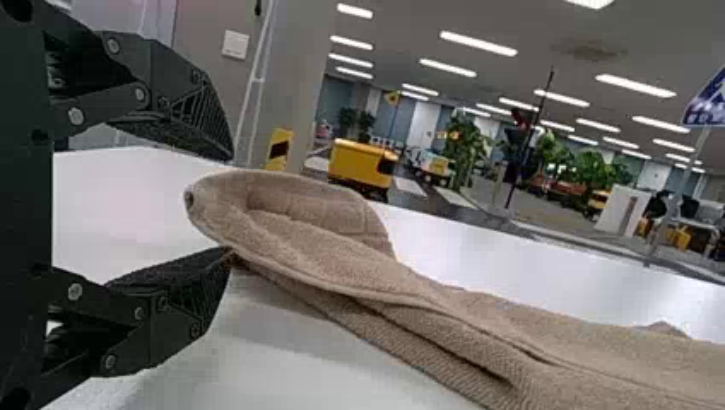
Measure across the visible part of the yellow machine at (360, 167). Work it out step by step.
True size ≈ 69.3 cm
Edge pixels: (331, 161), (393, 175)
Size in pixels = √((393 - 331)² + (175 - 161)²) = 64 px
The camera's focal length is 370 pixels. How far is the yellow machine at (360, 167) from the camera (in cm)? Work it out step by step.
Distance from the camera = focal length × true size / size in pixels = 370 × 69.3 / 64 = 400.6 cm
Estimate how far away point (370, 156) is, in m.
4.02
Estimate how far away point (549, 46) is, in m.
5.21
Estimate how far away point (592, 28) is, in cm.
425.5
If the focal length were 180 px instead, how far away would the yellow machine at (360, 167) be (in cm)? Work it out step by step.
Distance from the camera = focal length × true size / size in pixels = 180 × 69.3 / 64 = 194.9 cm
